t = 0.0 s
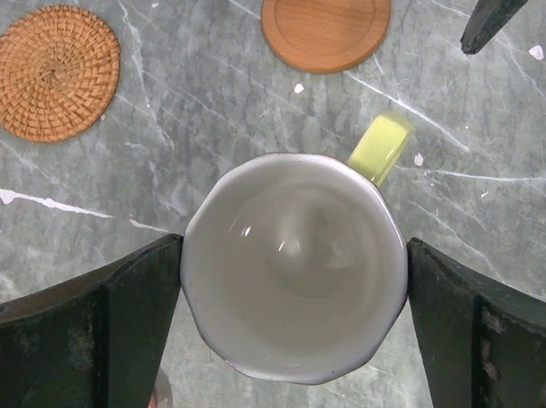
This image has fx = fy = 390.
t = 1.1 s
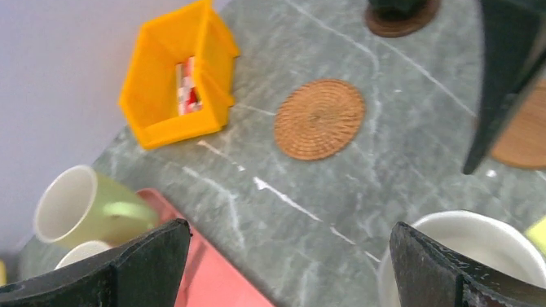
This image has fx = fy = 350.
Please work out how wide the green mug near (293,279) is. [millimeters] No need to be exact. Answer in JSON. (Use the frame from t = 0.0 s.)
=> {"result_mm": 78}
